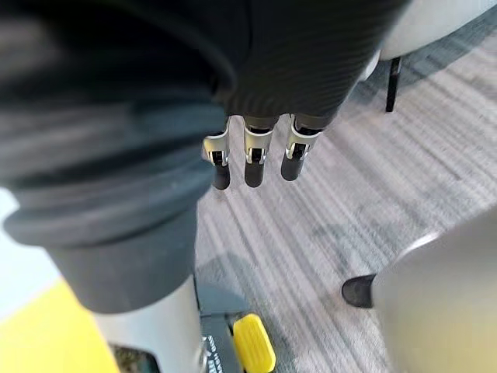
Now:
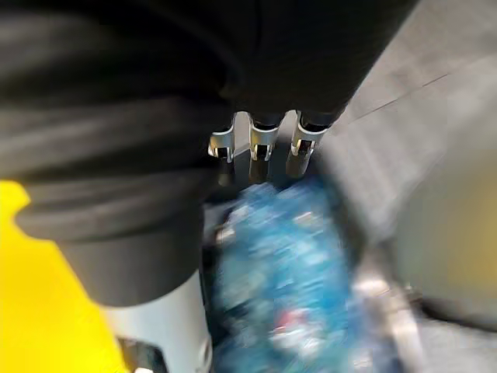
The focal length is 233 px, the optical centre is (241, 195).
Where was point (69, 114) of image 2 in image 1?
on the gripper
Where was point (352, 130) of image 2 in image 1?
[235, 196]
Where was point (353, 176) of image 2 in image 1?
[240, 235]
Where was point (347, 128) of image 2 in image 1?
[232, 194]
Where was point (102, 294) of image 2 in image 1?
on the gripper
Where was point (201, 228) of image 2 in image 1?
on the gripper
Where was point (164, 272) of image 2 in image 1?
on the gripper
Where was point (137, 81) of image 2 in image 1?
on the gripper
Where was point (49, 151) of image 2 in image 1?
on the gripper
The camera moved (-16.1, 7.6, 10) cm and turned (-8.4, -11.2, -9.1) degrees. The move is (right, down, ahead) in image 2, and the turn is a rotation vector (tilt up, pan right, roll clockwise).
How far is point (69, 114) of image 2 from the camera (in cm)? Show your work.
Match in image 1: it moves with the camera, so can't triangulate
Depth by eye ≈ 4.2 cm
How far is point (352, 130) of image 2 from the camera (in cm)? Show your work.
Match in image 1: (235, 196)
Lens distortion: small
With the camera's turn undone = (235, 196) rotated by (8.4, 11.2, 9.1) degrees = (284, 164)
Parallax in x = 284 - 352 = -68 px
Pixels from centre = 284 - 241 = 43 px
Depth = (focal length × move right - pixels from centre × move ahead) / parallax = (233 × (-16.1) - 43 × 10) / (-68) = (-3751.3 - 430) / (-68) = -4181.3 / (-68) = 61.5 cm
